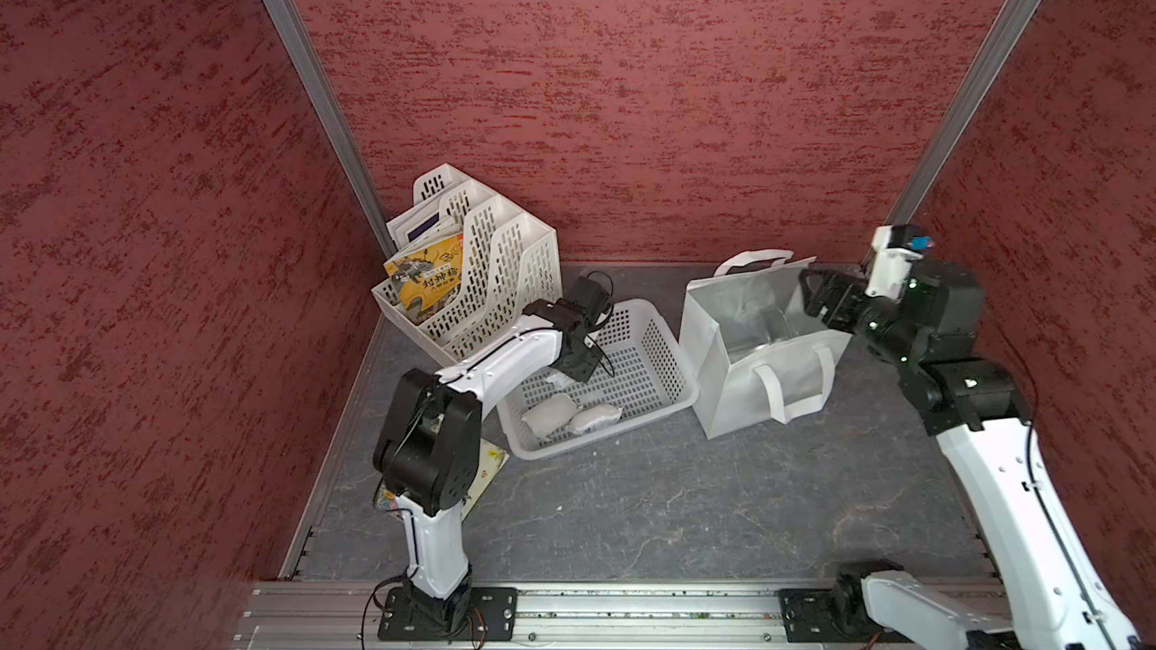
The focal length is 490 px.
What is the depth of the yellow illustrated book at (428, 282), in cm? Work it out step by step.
Opposite edges: (394, 296), (463, 267)
Real size ~ 14.2 cm
Apparent size = sqrt((463 - 394)**2 + (296 - 267)**2) = 75 px
Depth = focal length * real size / apparent size = 490 * 14.2 / 75 = 92.8 cm
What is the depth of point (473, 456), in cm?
52.0
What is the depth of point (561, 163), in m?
1.043
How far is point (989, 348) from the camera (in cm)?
89.0
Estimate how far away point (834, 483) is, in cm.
89.5
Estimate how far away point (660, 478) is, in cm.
89.6
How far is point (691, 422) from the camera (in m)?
0.962
